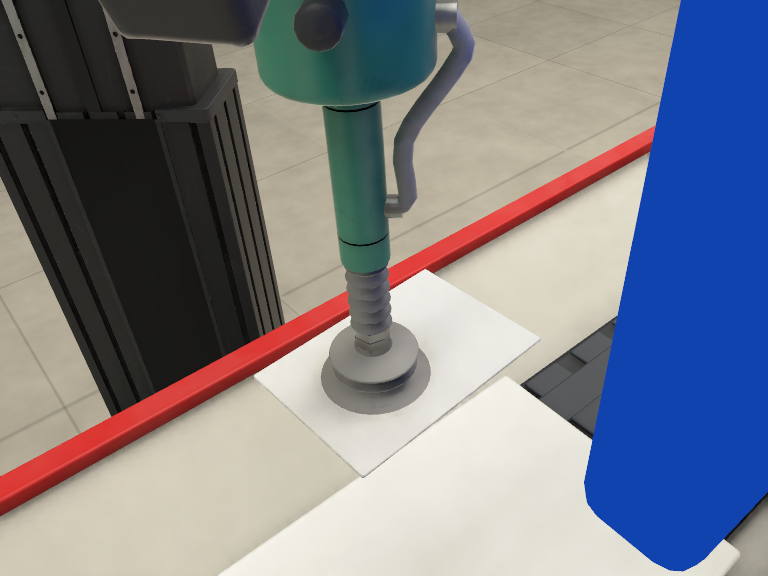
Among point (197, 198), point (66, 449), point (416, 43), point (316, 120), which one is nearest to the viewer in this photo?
point (416, 43)

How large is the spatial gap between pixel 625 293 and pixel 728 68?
3.0cm

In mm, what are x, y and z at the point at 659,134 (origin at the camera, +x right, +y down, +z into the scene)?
(28, -15, 70)

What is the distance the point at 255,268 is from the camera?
91.3cm

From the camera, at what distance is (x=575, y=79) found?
2940mm

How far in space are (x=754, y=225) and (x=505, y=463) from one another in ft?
1.447

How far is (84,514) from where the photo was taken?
51.4 centimetres

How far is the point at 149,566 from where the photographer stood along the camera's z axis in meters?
0.479

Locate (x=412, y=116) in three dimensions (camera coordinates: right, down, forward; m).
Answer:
(0.009, -0.051, 0.208)

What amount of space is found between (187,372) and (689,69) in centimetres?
99.8

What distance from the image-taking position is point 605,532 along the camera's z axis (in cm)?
44.0

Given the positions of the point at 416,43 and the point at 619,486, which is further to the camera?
the point at 416,43

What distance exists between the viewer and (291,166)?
2.499 metres

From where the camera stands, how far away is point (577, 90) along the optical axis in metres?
2.853

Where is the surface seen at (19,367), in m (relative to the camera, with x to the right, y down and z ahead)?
(-0.927, 0.202, 1.766)

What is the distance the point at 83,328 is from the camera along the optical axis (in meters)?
0.975

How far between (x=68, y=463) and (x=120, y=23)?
1.653ft

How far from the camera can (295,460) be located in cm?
54.1

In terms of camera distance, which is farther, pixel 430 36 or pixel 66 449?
pixel 66 449

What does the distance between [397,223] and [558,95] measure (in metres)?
1.102

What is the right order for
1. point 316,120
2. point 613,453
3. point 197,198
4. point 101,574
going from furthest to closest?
1. point 316,120
2. point 197,198
3. point 101,574
4. point 613,453

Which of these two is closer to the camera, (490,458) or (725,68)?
(725,68)

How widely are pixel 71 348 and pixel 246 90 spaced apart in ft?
5.354
